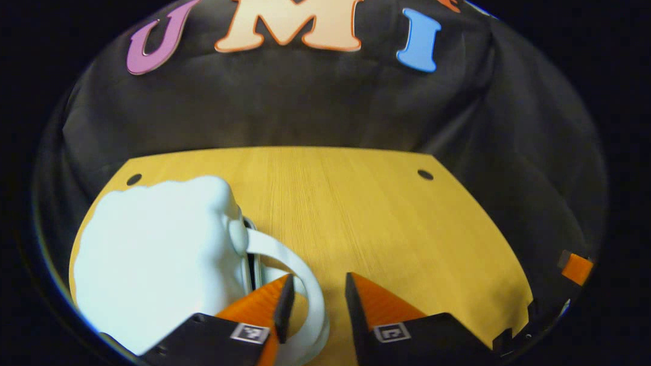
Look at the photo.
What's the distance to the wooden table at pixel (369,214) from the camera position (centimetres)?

35.5

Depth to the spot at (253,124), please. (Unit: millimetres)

482

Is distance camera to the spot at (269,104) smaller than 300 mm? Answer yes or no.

No.

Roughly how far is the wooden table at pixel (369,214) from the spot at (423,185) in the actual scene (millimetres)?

221

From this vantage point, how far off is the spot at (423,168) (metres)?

0.555

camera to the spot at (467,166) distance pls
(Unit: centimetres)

58.3

